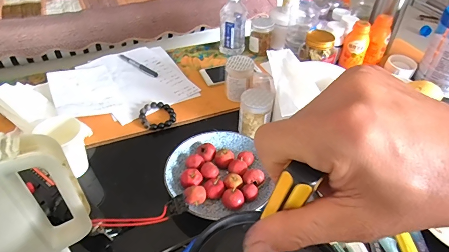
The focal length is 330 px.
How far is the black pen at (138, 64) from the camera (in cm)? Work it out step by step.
Edges: (119, 55), (157, 76)
Physical size across the view ≈ 10.8 cm
Size in the image = √((157 - 119)² + (76 - 55)²) = 43 px
Depth = focal length · physical size / size in the image = 330 · 10.8 / 43 = 82.9 cm
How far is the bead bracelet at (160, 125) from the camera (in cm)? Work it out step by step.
Edges: (138, 116), (176, 116)
Physical size across the view ≈ 7.6 cm
Size in the image = 176 - 138 = 38 px
Depth = focal length · physical size / size in the image = 330 · 7.6 / 38 = 66.0 cm
